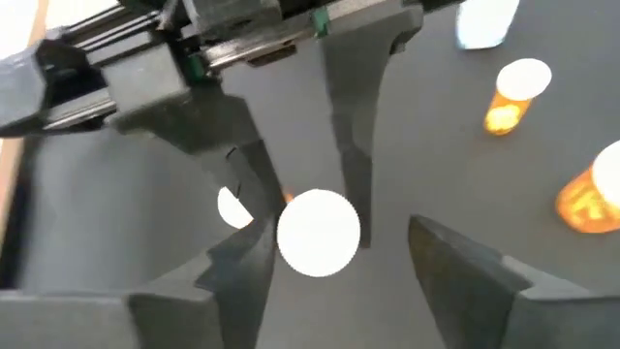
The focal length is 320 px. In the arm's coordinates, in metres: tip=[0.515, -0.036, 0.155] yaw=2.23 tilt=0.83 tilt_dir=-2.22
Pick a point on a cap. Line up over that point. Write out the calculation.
Cap: at (320, 233)
Going straight down, the gripper lands at: (341, 232)
Error right in the picture ≈ -0.005 m
Error up in the picture ≈ -0.004 m
Picture right, in the arm's axes = (cos(yaw), sin(yaw)) = (cos(2.23), sin(2.23)) = (-0.612, 0.790)
Picture up, in the arm's axes = (-sin(yaw), cos(yaw)) = (-0.790, -0.612)
Move = error right * picture right + error up * picture up = -0.005 * (-0.612, 0.790) + (-0.004) * (-0.790, -0.612) = (0.006, -0.002) m
Target = tip + move = (0.515, -0.036) + (0.006, -0.002) = (0.521, -0.038) m
Distance to move = sqrt(0.006^2 + (-0.002)^2) = 0.006 m
Lined up already (within 0.02 m)? 0.006 < 0.02, so yes
